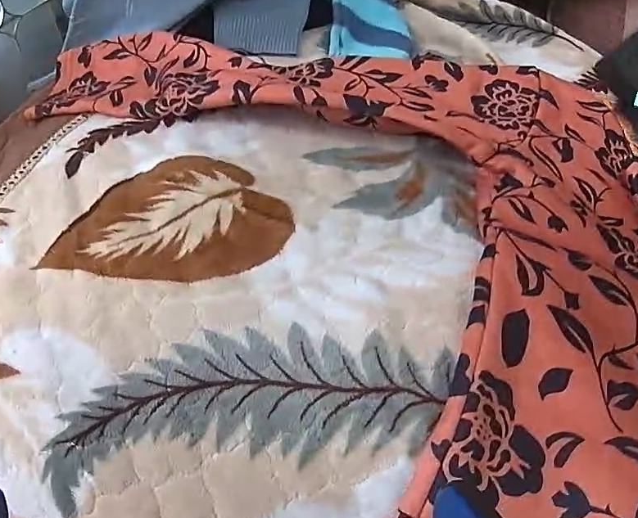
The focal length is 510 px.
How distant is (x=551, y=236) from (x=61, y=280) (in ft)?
0.992

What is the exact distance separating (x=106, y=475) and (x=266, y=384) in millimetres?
89

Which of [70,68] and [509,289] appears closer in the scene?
[509,289]

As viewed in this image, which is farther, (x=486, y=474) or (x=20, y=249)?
(x=20, y=249)

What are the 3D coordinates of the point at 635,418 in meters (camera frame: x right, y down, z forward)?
(0.171, 0.073, 0.217)

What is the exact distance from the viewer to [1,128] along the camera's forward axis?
395mm

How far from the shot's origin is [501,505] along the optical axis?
0.620 feet

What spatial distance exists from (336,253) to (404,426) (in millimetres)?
109

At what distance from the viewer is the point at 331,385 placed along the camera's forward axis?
0.235m

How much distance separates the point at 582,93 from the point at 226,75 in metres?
0.327

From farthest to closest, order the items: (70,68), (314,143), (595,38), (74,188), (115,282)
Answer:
(595,38), (70,68), (314,143), (74,188), (115,282)

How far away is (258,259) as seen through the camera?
0.285m

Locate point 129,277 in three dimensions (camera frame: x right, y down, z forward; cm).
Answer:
(-10.8, 0.9, 27.4)

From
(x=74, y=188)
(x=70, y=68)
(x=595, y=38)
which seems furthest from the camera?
(x=595, y=38)

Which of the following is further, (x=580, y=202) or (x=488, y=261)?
(x=580, y=202)

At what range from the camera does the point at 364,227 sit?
1.007 ft

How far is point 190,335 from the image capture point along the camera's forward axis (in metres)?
0.250

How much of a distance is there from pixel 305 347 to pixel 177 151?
19.1 cm

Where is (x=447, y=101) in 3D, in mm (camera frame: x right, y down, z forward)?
(113, -135, 407)

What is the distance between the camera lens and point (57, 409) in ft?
0.724

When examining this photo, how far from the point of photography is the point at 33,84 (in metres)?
0.471

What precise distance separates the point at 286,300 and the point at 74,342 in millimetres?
118

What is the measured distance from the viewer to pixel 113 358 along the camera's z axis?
240 mm
